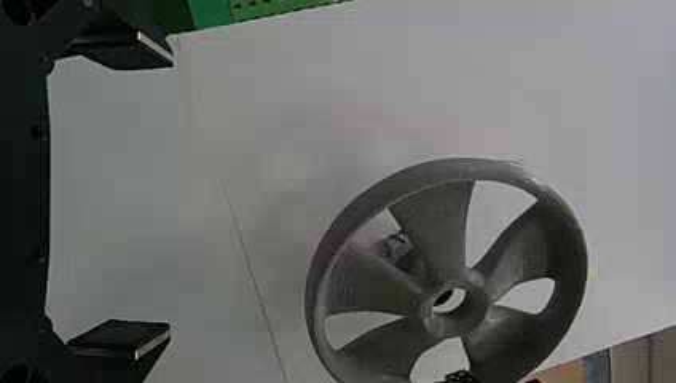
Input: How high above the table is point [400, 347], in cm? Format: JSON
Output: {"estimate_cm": 10.4}
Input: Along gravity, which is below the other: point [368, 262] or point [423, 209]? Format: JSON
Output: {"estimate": "point [368, 262]"}
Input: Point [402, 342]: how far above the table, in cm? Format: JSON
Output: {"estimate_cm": 10.6}
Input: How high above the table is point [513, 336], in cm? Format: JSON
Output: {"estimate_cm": 11.1}
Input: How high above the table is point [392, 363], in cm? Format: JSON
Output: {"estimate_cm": 10.0}
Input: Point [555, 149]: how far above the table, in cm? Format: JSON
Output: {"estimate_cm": 0.0}
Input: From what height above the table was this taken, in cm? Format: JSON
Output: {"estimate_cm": 41.8}
